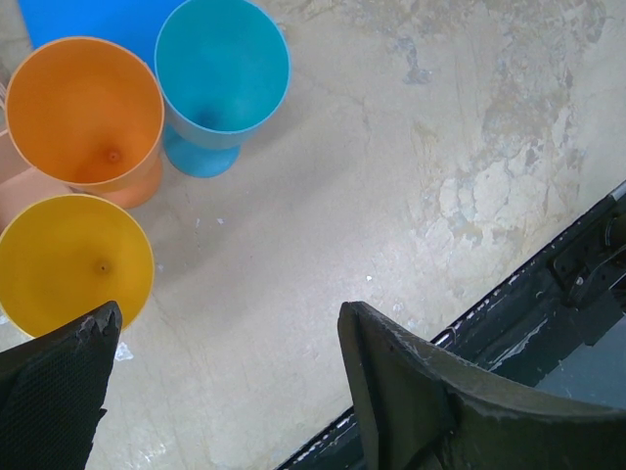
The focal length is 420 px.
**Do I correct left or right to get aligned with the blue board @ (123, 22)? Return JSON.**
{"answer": "left"}

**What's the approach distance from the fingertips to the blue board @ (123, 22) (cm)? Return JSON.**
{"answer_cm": 33.1}

